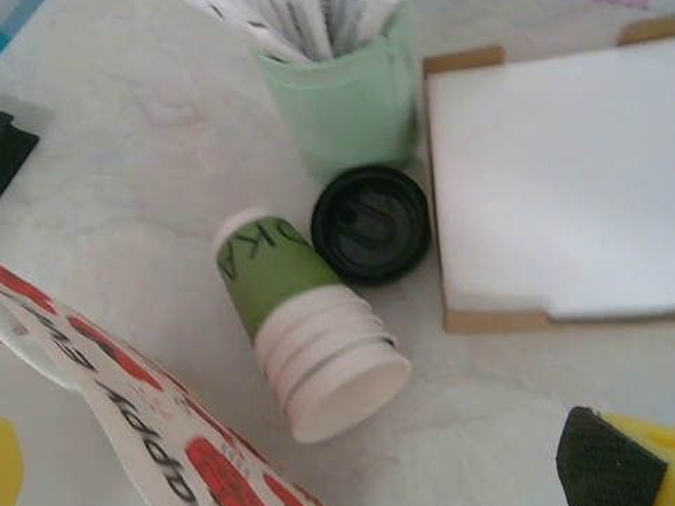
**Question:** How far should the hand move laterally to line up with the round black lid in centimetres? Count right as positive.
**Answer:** +6

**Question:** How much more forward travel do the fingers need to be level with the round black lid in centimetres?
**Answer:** 32

